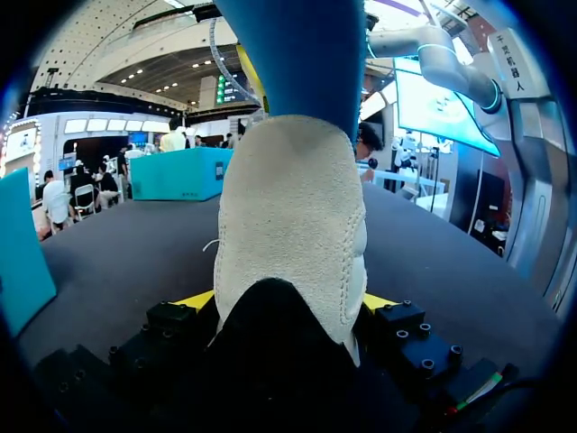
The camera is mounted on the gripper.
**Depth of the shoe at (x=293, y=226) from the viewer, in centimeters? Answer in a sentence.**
Judging by eye, the shoe at (x=293, y=226) is 6.6 cm from the camera.

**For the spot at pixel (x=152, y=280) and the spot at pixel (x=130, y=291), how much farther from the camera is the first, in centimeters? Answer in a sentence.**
Subtracting the depth of the spot at pixel (x=130, y=291) from that of the spot at pixel (x=152, y=280) gives 2.5 cm.

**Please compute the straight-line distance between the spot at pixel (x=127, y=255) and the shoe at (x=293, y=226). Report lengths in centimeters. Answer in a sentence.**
From the spot at pixel (x=127, y=255) to the shoe at (x=293, y=226) it is 24.5 cm.

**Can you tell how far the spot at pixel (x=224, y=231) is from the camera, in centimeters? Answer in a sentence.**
The camera's distance to the spot at pixel (x=224, y=231) comes out to 7.2 cm.

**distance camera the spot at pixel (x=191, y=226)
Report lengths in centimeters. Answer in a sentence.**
The spot at pixel (x=191, y=226) is at a depth of 29.3 cm.

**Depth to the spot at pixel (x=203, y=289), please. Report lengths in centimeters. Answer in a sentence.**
The image puts the spot at pixel (x=203, y=289) at a depth of 15.2 cm.

